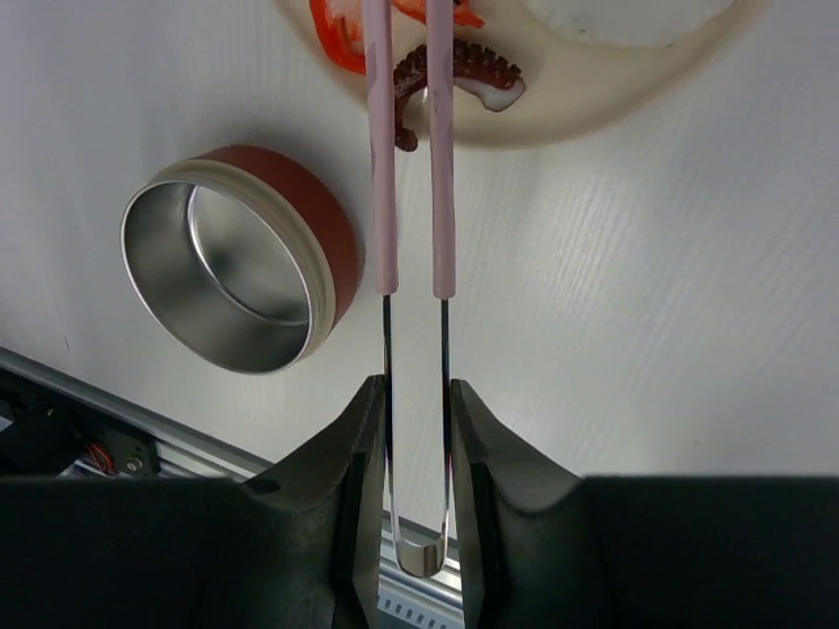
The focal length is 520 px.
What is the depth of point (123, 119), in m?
0.284
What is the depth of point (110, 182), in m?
0.313
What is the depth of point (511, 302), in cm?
26.6
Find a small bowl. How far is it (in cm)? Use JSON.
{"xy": [240, 252], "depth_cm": 29.7}
